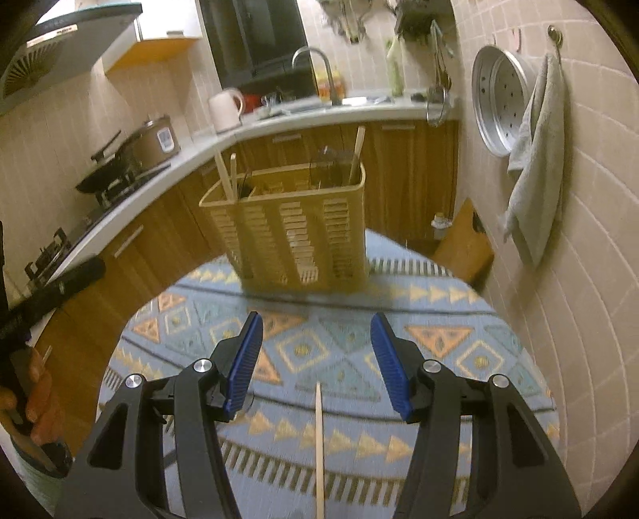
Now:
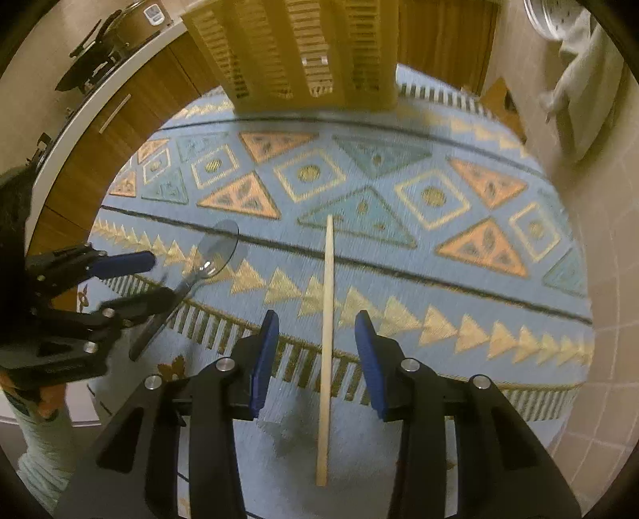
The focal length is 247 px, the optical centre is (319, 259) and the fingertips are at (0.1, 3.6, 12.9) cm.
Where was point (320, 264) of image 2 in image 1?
[312, 415]
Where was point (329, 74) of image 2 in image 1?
[314, 266]
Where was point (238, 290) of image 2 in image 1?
[253, 431]
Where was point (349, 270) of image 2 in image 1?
[333, 419]
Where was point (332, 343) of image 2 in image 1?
[323, 464]
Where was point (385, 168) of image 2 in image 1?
[358, 343]
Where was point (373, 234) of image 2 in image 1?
[349, 393]
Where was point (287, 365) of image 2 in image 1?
[292, 480]
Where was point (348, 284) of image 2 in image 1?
[332, 427]
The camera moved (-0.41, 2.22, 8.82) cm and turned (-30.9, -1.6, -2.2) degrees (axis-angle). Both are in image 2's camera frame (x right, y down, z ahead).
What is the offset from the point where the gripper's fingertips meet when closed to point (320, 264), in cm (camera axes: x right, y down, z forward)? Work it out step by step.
In image 1: (312, 415)
Lens distortion: too large to triangulate
Estimated depth ≈ 17.3 cm
Right of the camera = (x − centre x) × depth / focal length = (320 − 319) × 17.3 / 247 = 0.1 cm
Down from the camera = (y − centre y) × depth / focal length = (264 − 259) × 17.3 / 247 = 0.4 cm
From the fingertips = (right, down, depth) − fingertips = (0.1, 0.4, 17.3) − (0.1, 3.6, 12.9) = (0.0, -3.2, 4.4) cm
Between the fingers? no
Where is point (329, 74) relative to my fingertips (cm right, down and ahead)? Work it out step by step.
In image 1: (314, 266)
Lens distortion: too large to triangulate
Estimated depth ≈ 17.7 cm
Right of the camera ≈ 0.9 cm
Down from the camera ≈ -16.9 cm
From the fingertips = (right, down, depth) − fingertips = (0.9, -16.9, 17.7) − (0.1, 3.6, 12.9) = (0.8, -20.5, 4.8) cm
Between the fingers? no
